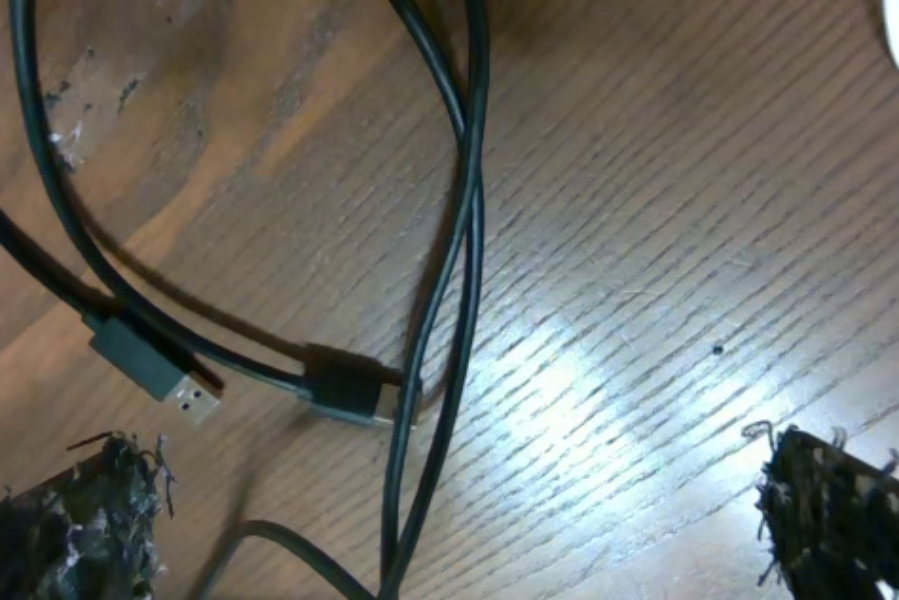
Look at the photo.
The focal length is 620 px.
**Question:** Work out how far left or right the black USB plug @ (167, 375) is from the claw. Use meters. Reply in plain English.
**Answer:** The sideways correction needed to align the end effector with the black USB plug @ (167, 375) is 0.08 m left.

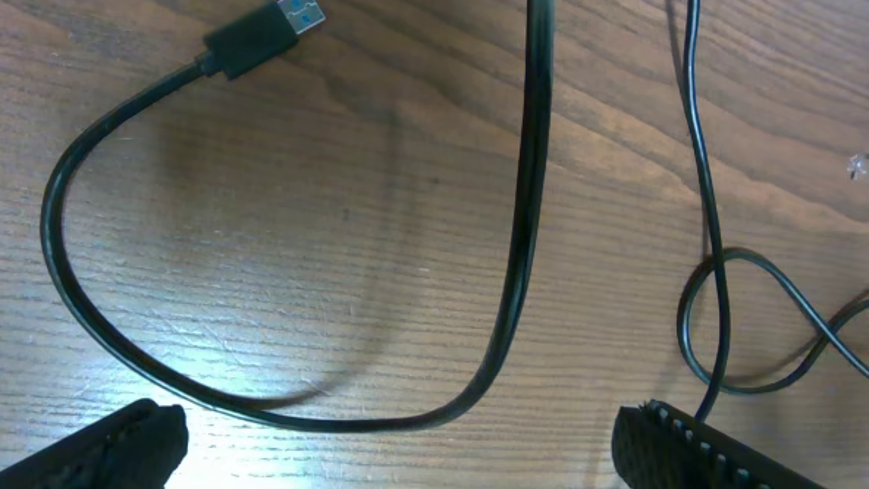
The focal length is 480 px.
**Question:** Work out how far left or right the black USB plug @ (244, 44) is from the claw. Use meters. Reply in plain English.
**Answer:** The sideways correction needed to align the end effector with the black USB plug @ (244, 44) is 0.05 m left.

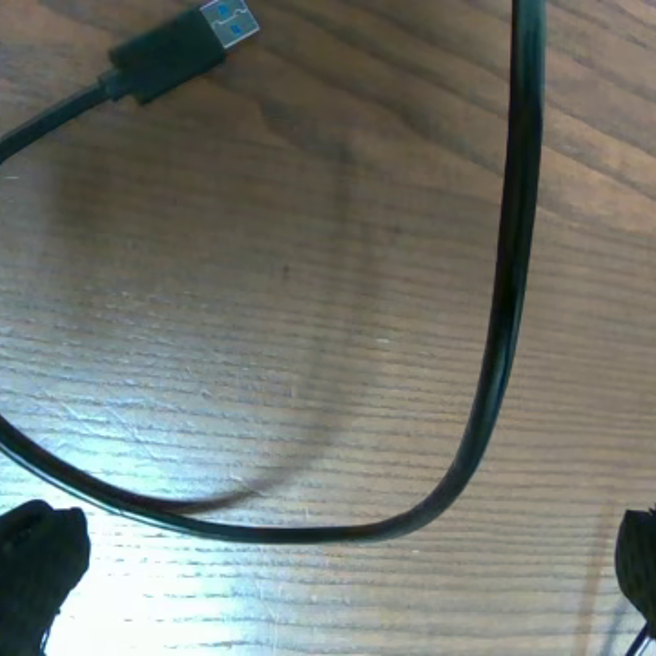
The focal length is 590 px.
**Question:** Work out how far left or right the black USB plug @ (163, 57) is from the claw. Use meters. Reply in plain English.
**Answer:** The sideways correction needed to align the end effector with the black USB plug @ (163, 57) is 0.05 m left.

